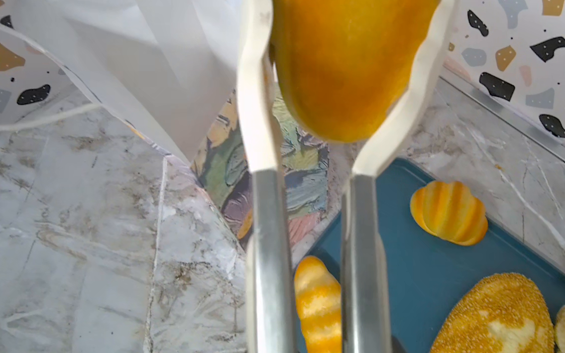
From where the camera sits, does the point at (94, 43) lie nearer than the shell-like bun at (449, 213)?
yep

the depth at the point at (30, 151)? Round it.
about 53 cm

Tell me how much more distant the point at (7, 335) is than the point at (49, 25). Round it.
about 17 cm

Is the point at (380, 161) nearer to the point the photo was taken from than the point at (67, 108)?
yep

How far are the shell-like bun at (449, 213) and the point at (7, 335) from each other? Round it.
about 51 cm

Camera-to-point at (490, 183) range? Round it.
about 44 cm

